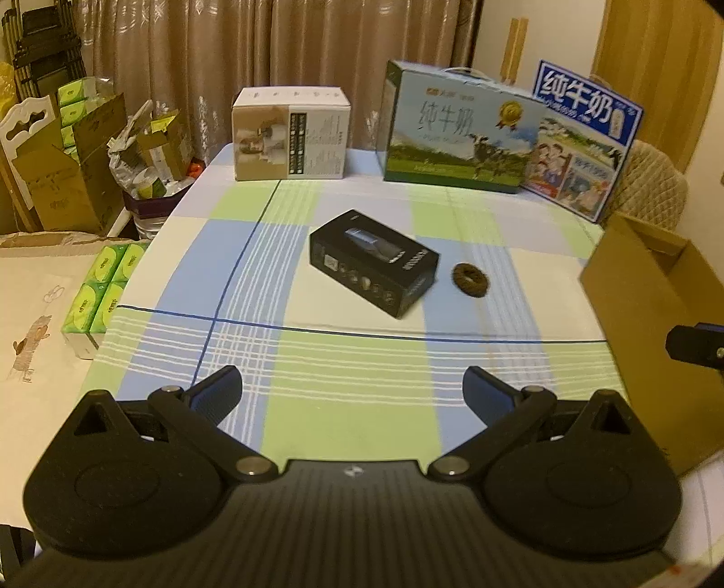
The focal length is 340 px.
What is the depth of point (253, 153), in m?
0.488
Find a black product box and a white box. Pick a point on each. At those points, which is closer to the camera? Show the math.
Black product box: pixel (373, 262), depth ≈ 34.3 cm
White box: pixel (290, 135), depth ≈ 47.9 cm
Depths: 34.3 < 47.9
Closer: black product box
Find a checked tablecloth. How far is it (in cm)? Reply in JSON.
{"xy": [317, 362], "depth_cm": 30.7}
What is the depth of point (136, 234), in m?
0.973
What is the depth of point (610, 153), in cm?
47.1
